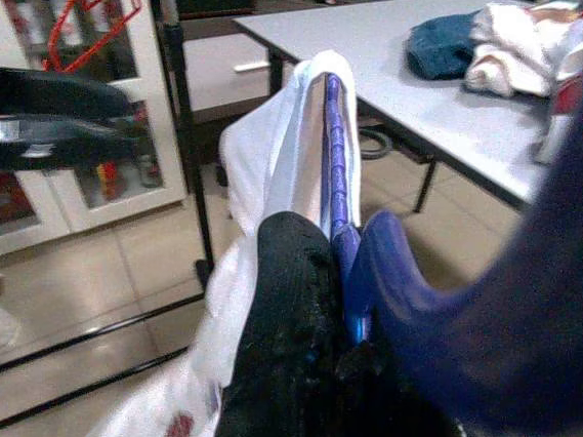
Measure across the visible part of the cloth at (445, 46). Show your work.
Actual size ≈ 9.1 cm
Edge pixels: (406, 51), (473, 44)
Apparent size = √((473 - 406)² + (51 - 44)²) = 67 px
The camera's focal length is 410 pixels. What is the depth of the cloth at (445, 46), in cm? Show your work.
Distance = focal length · actual size / apparent size = 410 · 9.1 / 67 = 55.7 cm
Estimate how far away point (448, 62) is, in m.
0.570
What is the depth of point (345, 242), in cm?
9.6
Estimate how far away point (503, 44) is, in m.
0.539
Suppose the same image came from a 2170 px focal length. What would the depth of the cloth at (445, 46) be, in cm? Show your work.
Distance = focal length · actual size / apparent size = 2170 · 9.1 / 67 = 294.7 cm
